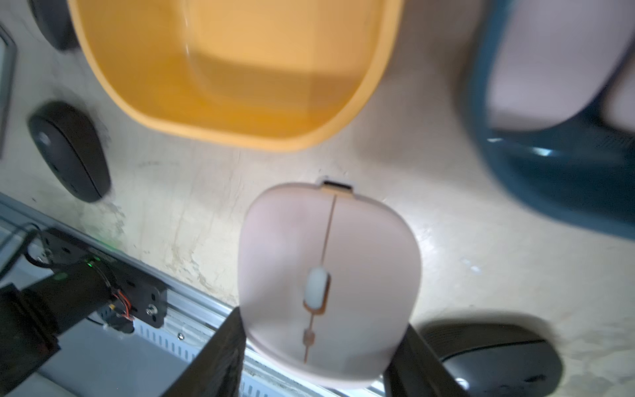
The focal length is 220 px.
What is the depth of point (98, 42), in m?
0.118
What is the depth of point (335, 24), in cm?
14.1
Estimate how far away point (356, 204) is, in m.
0.069
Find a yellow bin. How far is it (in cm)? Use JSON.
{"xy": [248, 73], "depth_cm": 16.5}
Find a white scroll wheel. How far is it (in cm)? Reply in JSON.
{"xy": [318, 275], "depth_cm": 7.1}
